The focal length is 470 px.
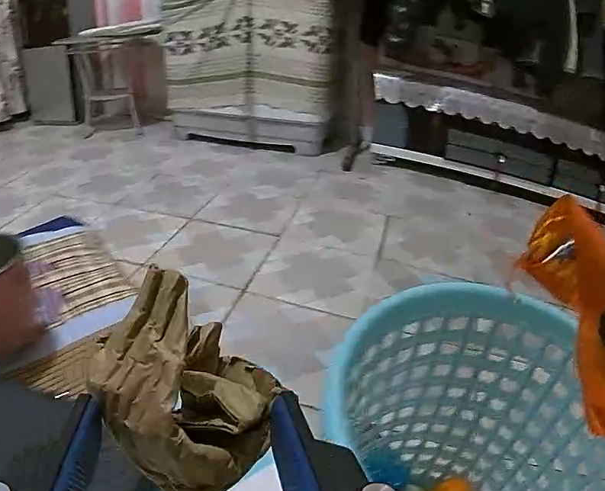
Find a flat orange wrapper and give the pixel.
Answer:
(572,271)

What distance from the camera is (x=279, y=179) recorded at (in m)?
1.838

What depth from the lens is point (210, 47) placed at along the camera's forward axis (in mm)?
1935

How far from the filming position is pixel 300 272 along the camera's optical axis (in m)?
1.277

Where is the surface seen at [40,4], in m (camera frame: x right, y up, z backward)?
(-1.410, 1.472, -2.188)

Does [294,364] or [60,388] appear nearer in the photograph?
[60,388]

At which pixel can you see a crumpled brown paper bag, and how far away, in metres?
(176, 386), 0.101 metres

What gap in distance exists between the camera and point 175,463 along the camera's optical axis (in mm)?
97

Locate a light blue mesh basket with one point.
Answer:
(527, 438)

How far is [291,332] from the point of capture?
41.83 inches

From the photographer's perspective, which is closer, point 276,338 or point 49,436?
point 49,436

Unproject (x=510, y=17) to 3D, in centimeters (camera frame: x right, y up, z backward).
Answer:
(85.4, 86.9, -154.8)

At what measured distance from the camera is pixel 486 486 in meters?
0.400

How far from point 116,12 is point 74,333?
273.8cm

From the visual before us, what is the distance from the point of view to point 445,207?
1.761 meters

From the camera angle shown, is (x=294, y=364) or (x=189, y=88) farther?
(x=189, y=88)

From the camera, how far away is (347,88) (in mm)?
2156

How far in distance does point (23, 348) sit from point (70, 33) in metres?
2.626

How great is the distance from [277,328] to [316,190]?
0.814m
